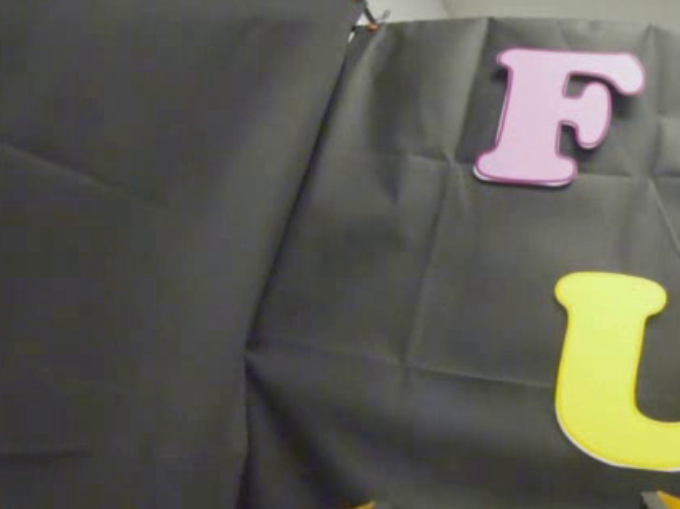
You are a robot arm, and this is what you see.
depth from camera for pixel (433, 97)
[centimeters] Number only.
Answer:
99.8
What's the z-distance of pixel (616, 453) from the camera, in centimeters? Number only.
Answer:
59.9
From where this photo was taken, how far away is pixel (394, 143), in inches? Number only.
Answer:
38.7
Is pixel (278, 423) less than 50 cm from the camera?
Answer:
no
